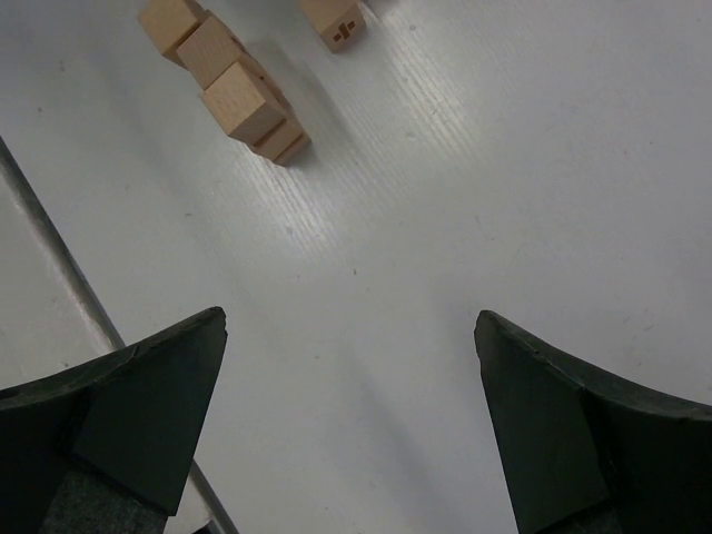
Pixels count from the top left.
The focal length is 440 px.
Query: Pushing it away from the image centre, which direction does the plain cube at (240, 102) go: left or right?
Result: Left
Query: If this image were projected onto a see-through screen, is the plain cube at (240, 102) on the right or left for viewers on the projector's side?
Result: Left
